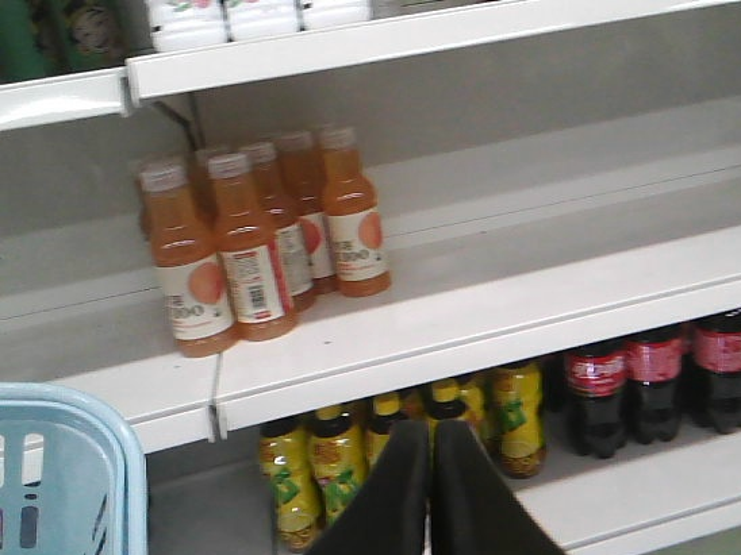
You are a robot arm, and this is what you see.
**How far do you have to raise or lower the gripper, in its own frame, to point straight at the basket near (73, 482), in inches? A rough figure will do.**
down 5

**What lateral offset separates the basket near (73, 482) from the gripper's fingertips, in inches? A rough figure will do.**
left 7

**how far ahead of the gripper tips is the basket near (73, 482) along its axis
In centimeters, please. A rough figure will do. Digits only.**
17

